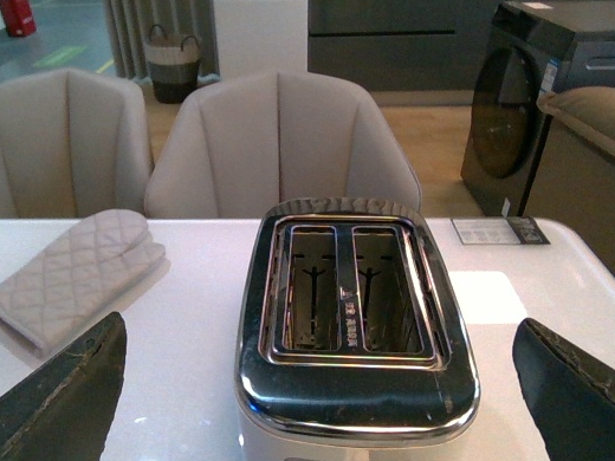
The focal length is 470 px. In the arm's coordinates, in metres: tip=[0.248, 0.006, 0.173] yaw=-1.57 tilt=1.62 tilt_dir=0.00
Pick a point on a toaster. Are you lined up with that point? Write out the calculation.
Toaster: at (357, 341)
Where the gripper would land if lowered straight down: below the picture
Offset right in the picture ≈ 0.038 m
Offset up in the picture ≈ 0.161 m
Picture right, in the arm's axes = (cos(yaw), sin(yaw)) = (cos(-1.57), sin(-1.57)) = (0.001, -1.000)
Picture up, in the arm's axes = (-sin(yaw), cos(yaw)) = (1.000, 0.001)
Move = offset right × picture right + offset up × picture up = 0.038 × (0.001, -1.000) + 0.161 × (1.000, 0.001) = (0.161, -0.038) m
Goal = tip + move = (0.248, 0.006) + (0.161, -0.038) = (0.409, -0.032) m
Length of the move = √(0.161² + (-0.038)²) = 0.165 m
Lined up (within 0.02 m)? 0.165 ≥ 0.02, so no
